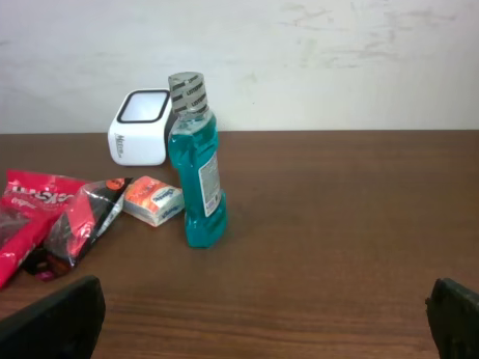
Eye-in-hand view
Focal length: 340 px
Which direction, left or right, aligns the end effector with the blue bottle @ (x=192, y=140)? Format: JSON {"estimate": "left"}
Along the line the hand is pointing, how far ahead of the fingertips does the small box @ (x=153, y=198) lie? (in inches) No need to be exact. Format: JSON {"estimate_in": 11}
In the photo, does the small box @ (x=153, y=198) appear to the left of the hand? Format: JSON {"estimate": true}
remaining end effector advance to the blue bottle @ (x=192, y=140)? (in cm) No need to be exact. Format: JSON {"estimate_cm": 21}
